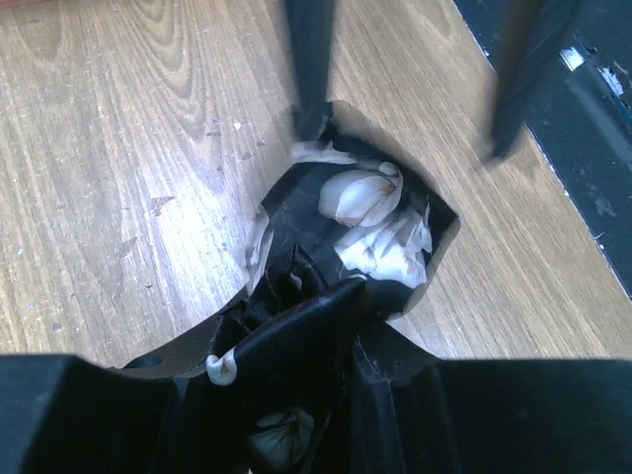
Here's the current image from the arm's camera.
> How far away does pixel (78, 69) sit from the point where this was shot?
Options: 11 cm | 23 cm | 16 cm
23 cm
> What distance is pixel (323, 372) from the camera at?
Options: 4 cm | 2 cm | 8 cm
8 cm
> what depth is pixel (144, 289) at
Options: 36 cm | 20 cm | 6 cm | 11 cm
20 cm
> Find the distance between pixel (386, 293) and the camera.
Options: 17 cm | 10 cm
10 cm
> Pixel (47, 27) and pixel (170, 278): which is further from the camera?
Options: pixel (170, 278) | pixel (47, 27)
pixel (47, 27)
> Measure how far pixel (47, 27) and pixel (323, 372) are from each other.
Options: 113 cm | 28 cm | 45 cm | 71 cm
28 cm
